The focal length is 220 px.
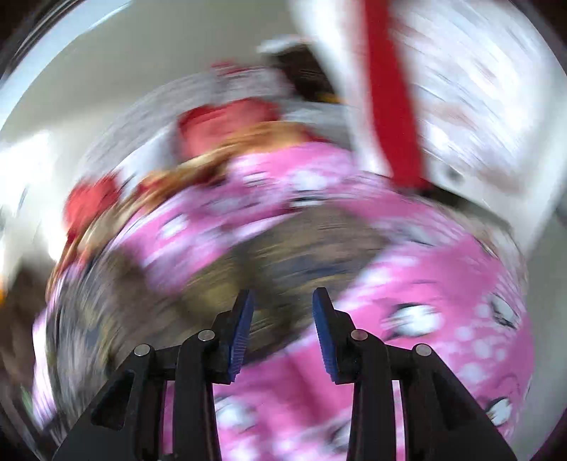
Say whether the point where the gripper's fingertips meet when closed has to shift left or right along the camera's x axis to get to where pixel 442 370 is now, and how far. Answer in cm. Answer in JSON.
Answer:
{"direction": "right", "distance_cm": 5.4}

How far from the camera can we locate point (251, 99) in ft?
2.446

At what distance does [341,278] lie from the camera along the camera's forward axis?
210 mm

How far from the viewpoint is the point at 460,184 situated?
259 mm

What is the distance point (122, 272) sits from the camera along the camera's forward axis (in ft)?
0.840

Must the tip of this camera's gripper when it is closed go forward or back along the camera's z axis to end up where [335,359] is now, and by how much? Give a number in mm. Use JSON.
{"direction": "back", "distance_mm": 61}

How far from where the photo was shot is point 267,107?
0.744 m

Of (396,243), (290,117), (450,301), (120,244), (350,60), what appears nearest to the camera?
(450,301)

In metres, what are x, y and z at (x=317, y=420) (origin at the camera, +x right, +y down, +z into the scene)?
(0.028, 0.156, 0.137)

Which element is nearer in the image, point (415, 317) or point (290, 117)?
point (415, 317)

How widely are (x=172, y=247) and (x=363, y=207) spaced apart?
10.83 inches

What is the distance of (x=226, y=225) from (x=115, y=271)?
0.196 m

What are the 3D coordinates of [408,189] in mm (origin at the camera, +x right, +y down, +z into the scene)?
(214, -83, 328)

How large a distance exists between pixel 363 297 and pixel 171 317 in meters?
0.195

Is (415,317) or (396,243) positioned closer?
(415,317)

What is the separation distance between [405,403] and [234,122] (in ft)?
2.761

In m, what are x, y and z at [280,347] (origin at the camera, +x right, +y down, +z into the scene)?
(-0.004, 0.103, 0.187)

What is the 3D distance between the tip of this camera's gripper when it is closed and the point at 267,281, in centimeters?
9.4

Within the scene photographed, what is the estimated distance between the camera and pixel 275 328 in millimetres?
194

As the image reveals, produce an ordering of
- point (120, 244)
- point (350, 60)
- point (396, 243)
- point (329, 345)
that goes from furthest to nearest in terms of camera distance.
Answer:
point (120, 244), point (350, 60), point (396, 243), point (329, 345)

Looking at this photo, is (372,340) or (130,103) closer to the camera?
(372,340)

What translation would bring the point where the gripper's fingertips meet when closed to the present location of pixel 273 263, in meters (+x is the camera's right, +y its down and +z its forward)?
(-0.013, -0.009, 0.102)

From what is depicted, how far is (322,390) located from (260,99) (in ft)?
3.151

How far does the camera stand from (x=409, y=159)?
0.291 m

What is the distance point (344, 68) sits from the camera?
271 millimetres

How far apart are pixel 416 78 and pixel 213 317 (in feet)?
1.262

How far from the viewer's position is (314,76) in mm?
834
